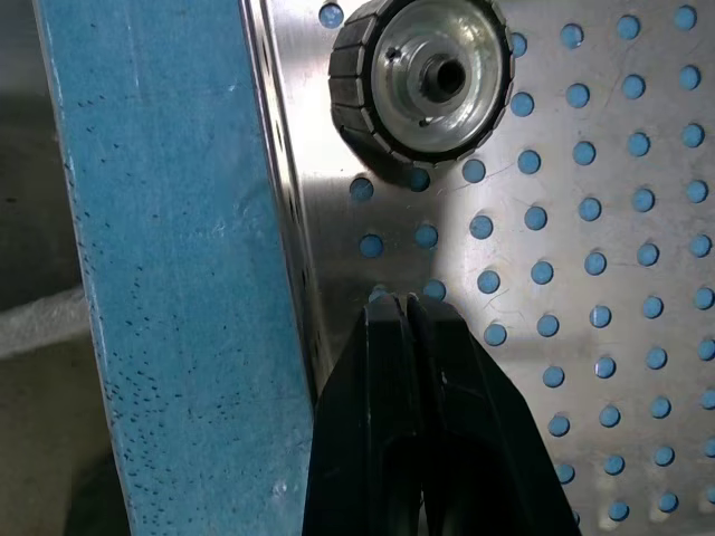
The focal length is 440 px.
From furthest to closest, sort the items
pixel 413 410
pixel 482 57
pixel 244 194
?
pixel 244 194 > pixel 482 57 > pixel 413 410

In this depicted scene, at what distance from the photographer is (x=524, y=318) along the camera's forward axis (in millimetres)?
141

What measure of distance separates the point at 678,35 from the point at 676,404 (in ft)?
0.397

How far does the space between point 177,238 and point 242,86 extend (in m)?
0.049

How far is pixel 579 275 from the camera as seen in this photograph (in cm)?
14.2

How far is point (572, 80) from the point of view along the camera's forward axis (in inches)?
5.26

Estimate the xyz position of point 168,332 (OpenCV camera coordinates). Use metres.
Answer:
(-0.058, 0.019, 0.137)

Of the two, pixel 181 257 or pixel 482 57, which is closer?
pixel 482 57

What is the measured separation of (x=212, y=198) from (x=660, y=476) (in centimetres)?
17.8

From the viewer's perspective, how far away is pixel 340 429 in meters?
0.063

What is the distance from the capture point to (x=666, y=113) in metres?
0.138

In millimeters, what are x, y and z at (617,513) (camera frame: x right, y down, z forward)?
(92, 85, 153)

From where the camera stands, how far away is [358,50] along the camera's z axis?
102 millimetres

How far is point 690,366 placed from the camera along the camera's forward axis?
5.89 inches

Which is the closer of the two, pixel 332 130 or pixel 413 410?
pixel 413 410

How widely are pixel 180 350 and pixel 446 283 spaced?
8.5 centimetres

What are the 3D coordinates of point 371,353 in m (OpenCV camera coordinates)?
(0.003, 0.014, 0.074)

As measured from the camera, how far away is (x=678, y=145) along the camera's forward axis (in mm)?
140

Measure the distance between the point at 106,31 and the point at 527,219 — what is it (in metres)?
0.137

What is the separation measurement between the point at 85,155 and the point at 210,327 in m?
0.063

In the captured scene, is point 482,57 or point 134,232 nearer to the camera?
point 482,57

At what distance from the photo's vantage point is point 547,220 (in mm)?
138

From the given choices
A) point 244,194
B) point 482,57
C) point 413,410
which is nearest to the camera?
point 413,410
